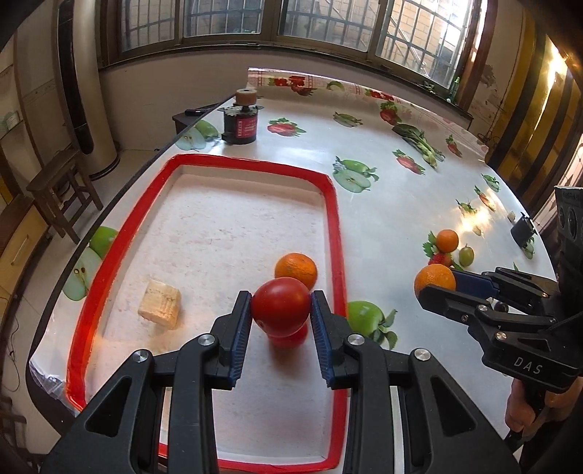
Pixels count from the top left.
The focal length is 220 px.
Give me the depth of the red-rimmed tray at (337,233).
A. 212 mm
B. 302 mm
A. 212 mm

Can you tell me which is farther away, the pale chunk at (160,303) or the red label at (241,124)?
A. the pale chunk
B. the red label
B. the red label

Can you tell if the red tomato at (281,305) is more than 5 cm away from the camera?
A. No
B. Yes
B. Yes

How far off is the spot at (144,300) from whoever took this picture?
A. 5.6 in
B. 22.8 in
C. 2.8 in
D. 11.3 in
A. 5.6 in

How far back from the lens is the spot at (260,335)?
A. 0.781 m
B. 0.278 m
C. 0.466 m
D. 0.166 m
D. 0.166 m

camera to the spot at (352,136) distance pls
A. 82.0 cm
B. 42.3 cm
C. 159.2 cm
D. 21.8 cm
B. 42.3 cm

